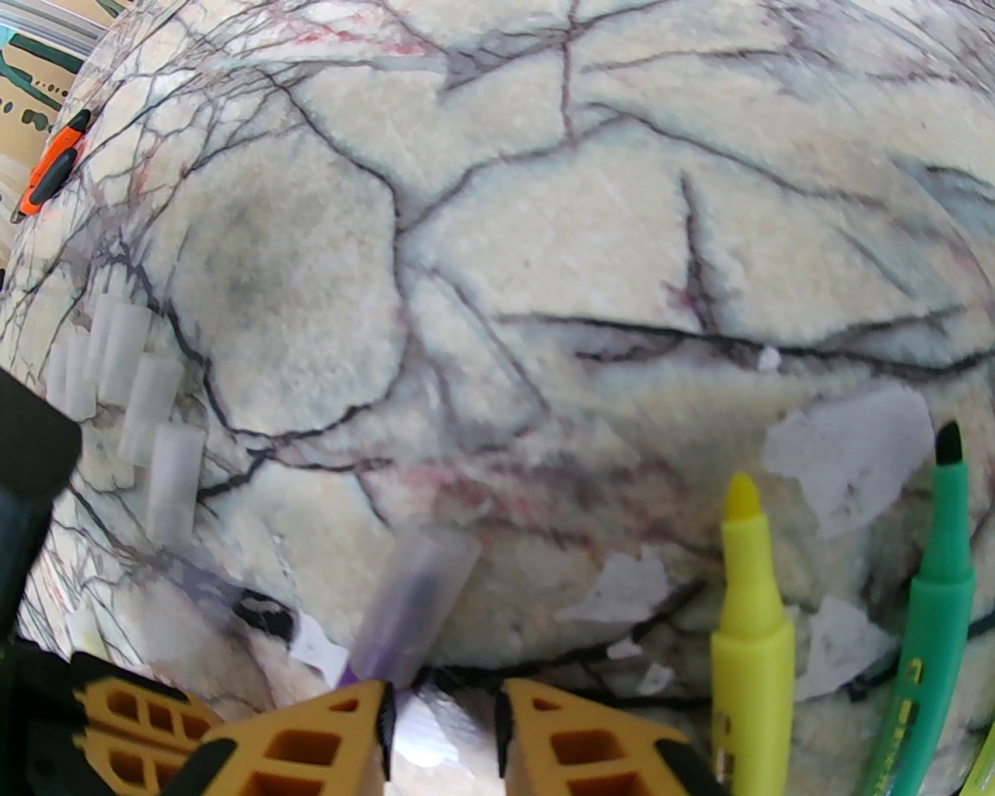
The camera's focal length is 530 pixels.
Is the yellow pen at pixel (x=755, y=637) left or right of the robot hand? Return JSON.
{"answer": "right"}
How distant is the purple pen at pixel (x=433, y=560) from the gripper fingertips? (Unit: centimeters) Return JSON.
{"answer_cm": 2.1}
